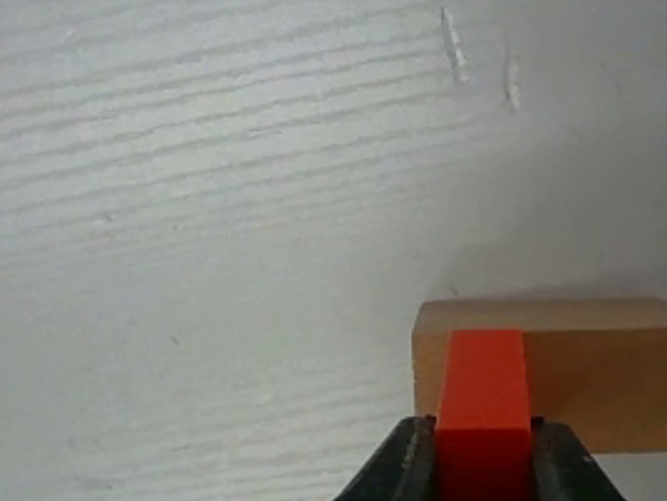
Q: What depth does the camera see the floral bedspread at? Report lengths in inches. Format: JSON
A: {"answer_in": null}
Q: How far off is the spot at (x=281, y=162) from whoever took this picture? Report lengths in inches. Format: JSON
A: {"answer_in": 7.8}
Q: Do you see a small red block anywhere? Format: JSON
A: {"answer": true}
